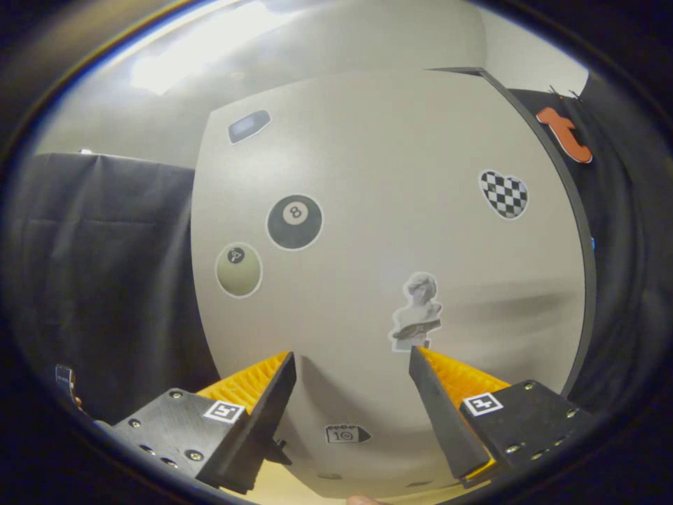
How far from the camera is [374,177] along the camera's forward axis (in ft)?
0.509

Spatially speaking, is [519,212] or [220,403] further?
[519,212]

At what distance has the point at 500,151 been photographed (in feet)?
0.453

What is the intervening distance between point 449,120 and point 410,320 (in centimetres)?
18.9

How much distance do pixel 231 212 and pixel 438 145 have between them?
17.6 cm

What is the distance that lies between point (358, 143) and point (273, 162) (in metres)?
0.071

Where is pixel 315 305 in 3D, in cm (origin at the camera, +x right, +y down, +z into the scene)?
(-1.5, 4.1, 15.2)

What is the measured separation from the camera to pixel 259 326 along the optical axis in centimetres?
15.8

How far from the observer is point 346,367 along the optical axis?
14.3cm

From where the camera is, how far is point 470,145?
0.472ft

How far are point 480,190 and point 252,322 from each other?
20.5 cm

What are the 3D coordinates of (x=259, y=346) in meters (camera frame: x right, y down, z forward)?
(-0.061, 0.082, 0.156)

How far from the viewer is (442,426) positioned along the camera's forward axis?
0.061 m

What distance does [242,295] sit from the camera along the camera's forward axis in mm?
163

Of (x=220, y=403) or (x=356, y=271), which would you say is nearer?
(x=220, y=403)

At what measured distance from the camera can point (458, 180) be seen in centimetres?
14.3
